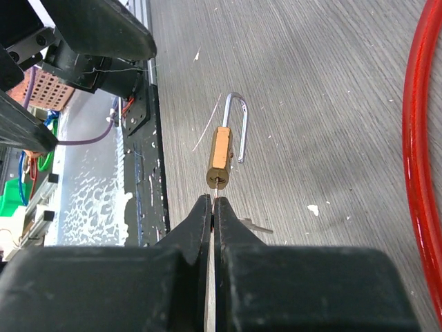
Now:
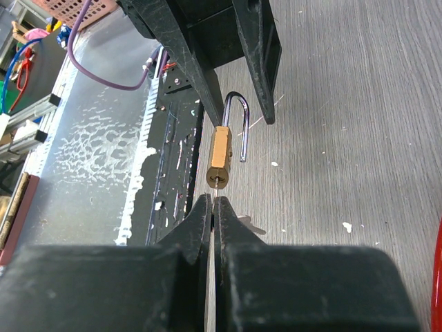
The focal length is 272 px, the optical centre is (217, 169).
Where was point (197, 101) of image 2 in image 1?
[154, 132]
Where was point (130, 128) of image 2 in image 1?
[110, 181]
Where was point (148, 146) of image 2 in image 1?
[125, 192]
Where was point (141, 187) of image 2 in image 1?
[127, 235]
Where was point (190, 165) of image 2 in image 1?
[162, 197]
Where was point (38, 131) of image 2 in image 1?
[45, 211]
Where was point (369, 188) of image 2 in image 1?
[323, 157]
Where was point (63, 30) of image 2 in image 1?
[49, 113]
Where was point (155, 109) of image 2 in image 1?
[124, 154]
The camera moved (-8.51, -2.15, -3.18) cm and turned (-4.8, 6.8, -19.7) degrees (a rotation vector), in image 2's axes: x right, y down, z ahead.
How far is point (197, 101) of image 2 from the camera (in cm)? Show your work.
Same point in image 1: (154, 132)
Lens distortion: small
With the camera's turn undone = (154, 132) rotated by (4.8, -6.8, 19.7) degrees = (139, 81)
Disparity in x = 139 − 197 = -58 px
Pixels from centre = 139 − 217 = -78 px
Depth = (focal length × move right − pixels from centre × move ahead) ÷ disparity = (272 × (-8.51) − (-78) × (-3.18)) ÷ (-58) = (-2314.72 − 248.04) ÷ (-58) = -2562.76 ÷ (-58) = 44.2 cm
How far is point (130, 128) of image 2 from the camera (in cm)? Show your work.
Same point in image 1: (110, 181)
Lens distortion: small
With the camera's turn undone = (110, 181) rotated by (4.8, -6.8, 19.7) degrees = (77, 114)
Disparity in x = 77 − 130 = -53 px
Pixels from centre = 77 − 217 = -140 px
Depth = (focal length × move right − pixels from centre × move ahead) ÷ disparity = (272 × (-8.51) − (-140) × (-3.18)) ÷ (-53) = (-2314.72 − 445.2) ÷ (-53) = -2759.92 ÷ (-53) = 52.1 cm
